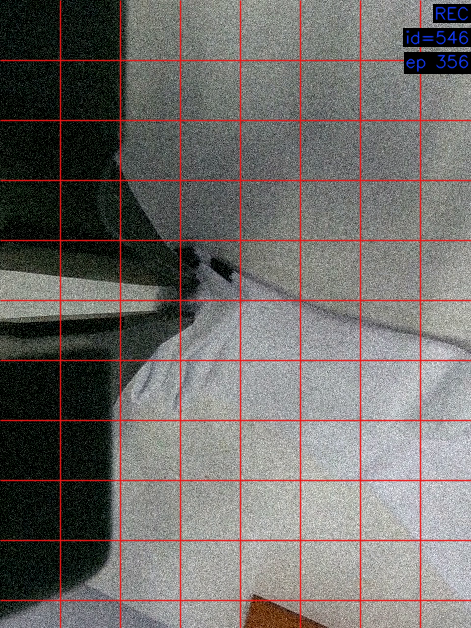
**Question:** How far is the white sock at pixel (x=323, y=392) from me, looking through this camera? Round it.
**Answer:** roughly 0.17 meters

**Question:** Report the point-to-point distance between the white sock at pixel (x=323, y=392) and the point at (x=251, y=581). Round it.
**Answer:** roughly 0.27 meters

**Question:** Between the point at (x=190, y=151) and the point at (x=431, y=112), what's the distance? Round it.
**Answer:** roughly 0.07 meters

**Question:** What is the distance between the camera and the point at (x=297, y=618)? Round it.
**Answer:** roughly 0.35 meters

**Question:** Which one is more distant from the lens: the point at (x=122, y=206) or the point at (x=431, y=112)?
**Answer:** the point at (x=431, y=112)

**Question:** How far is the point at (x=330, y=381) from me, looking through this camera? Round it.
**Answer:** roughly 0.17 meters

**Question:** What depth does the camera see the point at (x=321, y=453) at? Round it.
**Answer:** roughly 0.20 meters

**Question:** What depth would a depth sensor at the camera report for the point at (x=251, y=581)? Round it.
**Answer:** roughly 0.34 meters

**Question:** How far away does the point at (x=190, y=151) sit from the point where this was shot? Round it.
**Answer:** roughly 0.13 meters

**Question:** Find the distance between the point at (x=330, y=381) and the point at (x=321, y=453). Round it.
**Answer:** roughly 0.05 meters

